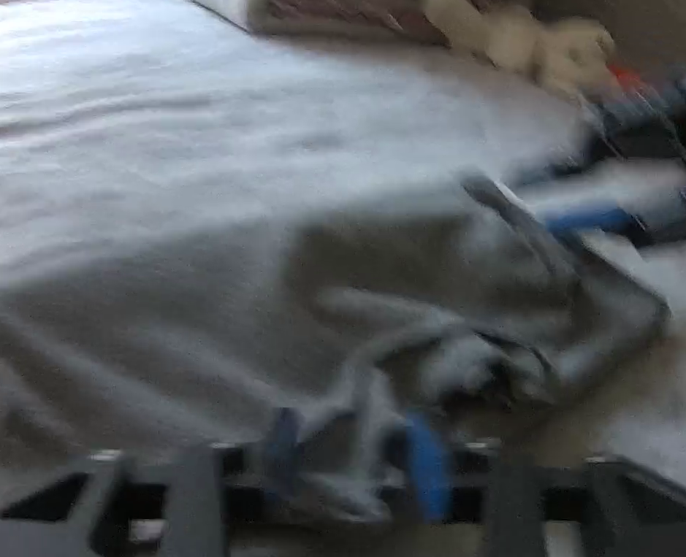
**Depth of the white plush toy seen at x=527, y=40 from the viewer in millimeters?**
That's 750 mm.

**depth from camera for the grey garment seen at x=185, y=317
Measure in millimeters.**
The depth is 207 mm.

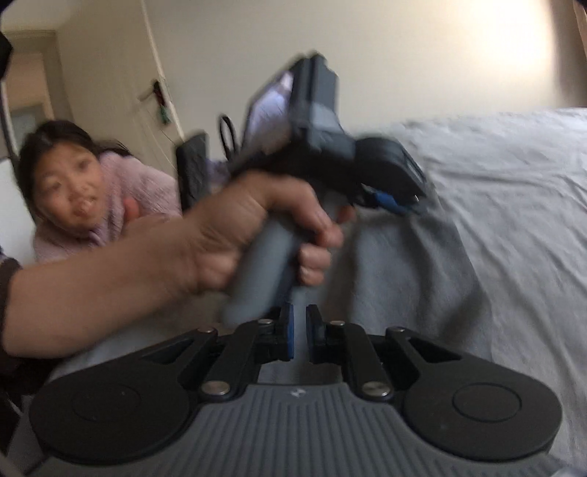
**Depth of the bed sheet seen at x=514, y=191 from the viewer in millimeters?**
That's 257 mm.

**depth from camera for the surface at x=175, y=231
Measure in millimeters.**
The depth is 167 mm.

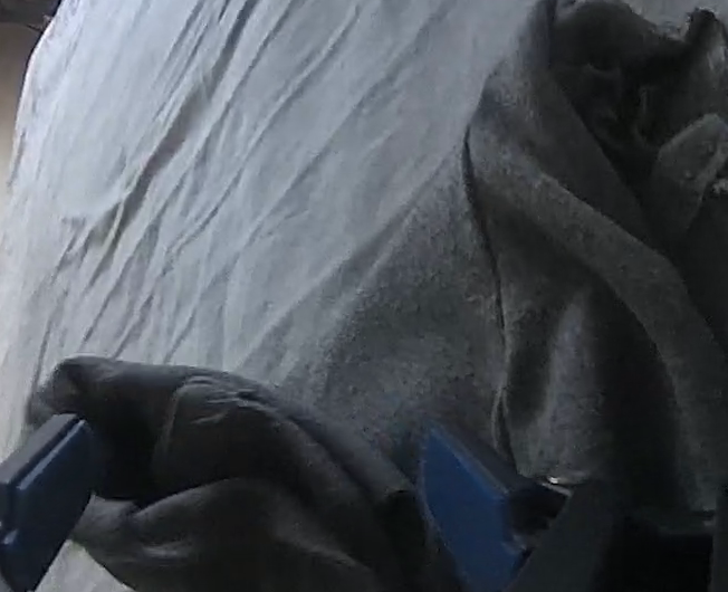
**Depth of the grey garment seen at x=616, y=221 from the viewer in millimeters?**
That's 128 mm.

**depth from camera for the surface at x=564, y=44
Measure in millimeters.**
The depth is 141 mm.

